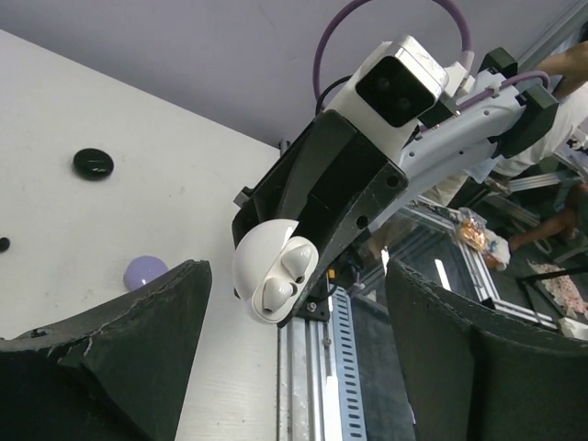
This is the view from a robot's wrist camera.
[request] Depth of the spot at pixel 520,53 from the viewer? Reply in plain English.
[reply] The spot at pixel 520,53 sits about 64.6 centimetres away.
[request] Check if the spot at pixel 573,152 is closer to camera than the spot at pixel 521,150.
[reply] no
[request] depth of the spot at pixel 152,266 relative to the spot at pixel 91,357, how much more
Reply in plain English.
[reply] Close to 36.2 centimetres.
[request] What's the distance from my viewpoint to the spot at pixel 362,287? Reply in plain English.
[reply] The depth is 62.7 centimetres.
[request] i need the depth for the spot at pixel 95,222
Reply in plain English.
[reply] Roughly 44.8 centimetres.
